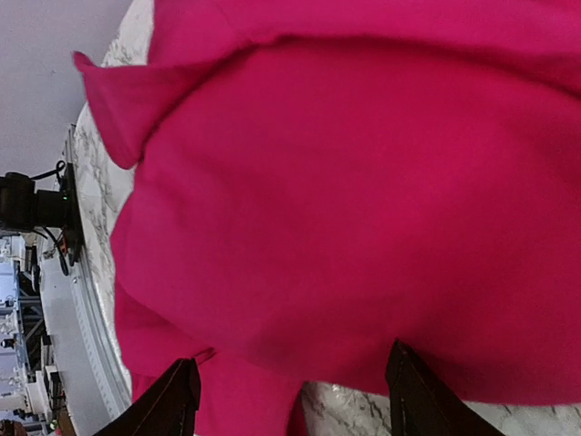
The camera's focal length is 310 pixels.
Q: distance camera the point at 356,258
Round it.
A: 11 cm.
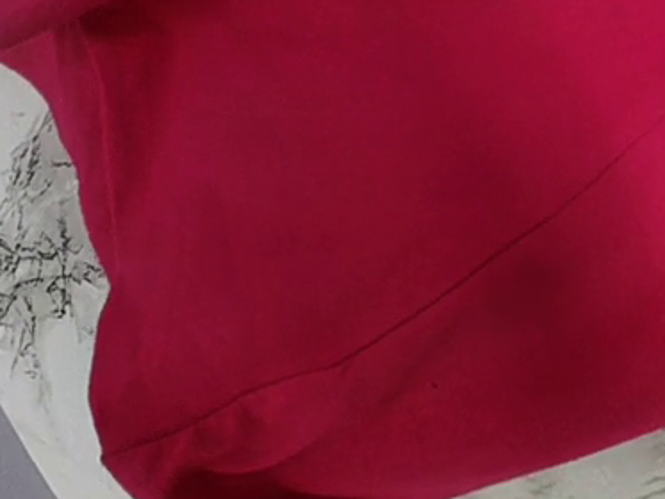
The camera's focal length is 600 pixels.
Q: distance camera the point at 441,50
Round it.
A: 12 cm.
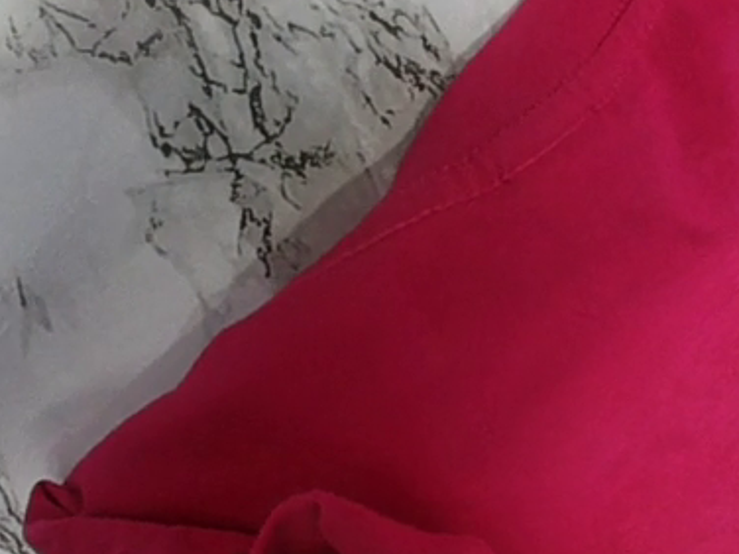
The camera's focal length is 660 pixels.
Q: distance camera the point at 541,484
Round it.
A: 15 cm.
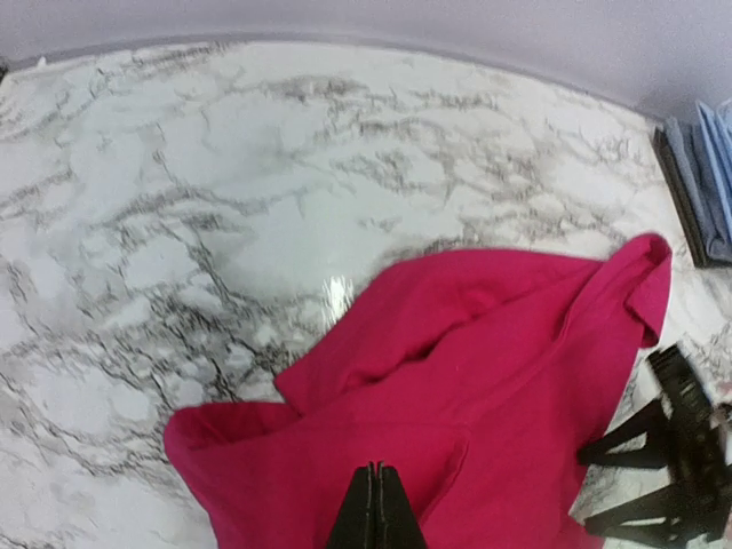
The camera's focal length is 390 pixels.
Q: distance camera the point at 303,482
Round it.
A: 19 cm.
